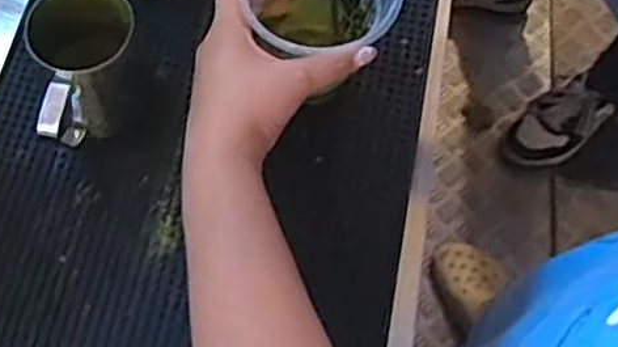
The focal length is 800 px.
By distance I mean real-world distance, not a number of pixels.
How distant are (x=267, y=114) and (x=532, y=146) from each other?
3.393ft

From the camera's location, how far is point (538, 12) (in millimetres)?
1549

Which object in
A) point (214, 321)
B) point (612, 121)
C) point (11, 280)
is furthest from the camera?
point (612, 121)

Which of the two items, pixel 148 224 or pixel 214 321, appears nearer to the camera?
pixel 214 321

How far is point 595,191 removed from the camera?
1.421 metres

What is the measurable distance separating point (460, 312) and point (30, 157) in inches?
35.86

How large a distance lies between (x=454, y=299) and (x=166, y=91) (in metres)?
0.840

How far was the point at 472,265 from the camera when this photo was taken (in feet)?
4.329

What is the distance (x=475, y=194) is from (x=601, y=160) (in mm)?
206

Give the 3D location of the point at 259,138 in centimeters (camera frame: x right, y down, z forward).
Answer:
(-2.8, -1.9, 44.0)

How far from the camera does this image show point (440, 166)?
1441 mm

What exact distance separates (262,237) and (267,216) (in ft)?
0.048

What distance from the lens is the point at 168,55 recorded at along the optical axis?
57.4 cm

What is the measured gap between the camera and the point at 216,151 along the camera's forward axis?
426 mm

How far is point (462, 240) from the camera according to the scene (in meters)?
1.382

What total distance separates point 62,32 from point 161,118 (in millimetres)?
93

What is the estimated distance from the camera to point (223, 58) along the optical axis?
0.460 m

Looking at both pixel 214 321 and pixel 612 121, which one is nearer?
pixel 214 321

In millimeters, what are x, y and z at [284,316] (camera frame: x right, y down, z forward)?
(-13, 66, 382)

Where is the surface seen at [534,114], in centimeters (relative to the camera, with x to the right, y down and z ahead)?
(35.7, -10.0, 139.9)

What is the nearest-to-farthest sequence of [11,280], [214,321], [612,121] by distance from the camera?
[214,321]
[11,280]
[612,121]

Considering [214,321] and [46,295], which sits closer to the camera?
[214,321]

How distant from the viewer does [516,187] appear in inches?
56.03
